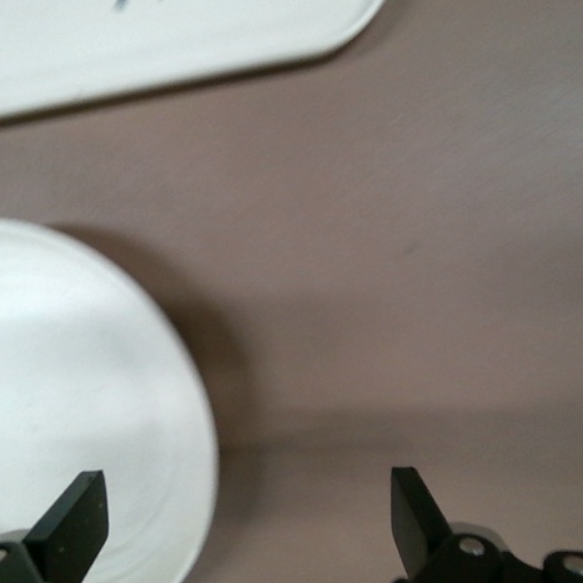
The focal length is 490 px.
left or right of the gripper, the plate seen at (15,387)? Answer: Should be left.
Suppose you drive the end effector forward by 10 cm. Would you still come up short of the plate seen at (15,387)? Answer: no
